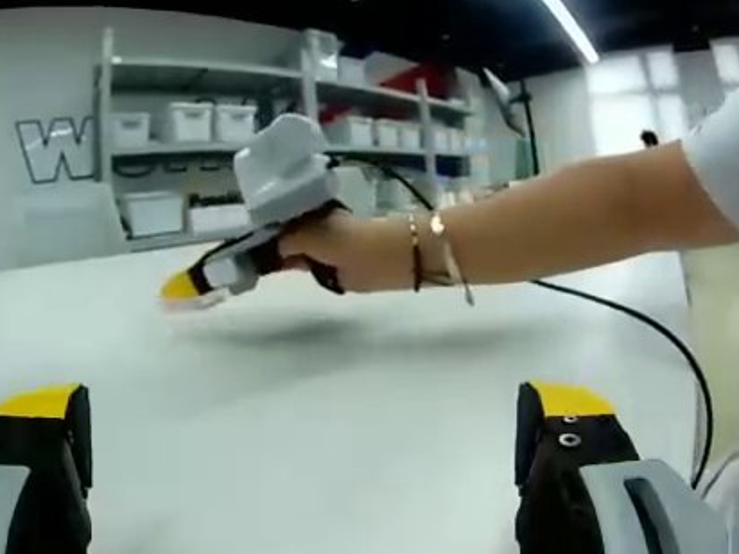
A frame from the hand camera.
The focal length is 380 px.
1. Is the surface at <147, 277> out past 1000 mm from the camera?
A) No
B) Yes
A
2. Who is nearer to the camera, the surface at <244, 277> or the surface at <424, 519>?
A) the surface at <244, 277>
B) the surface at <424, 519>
B
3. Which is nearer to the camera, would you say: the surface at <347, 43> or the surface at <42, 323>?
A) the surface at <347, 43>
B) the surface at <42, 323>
B
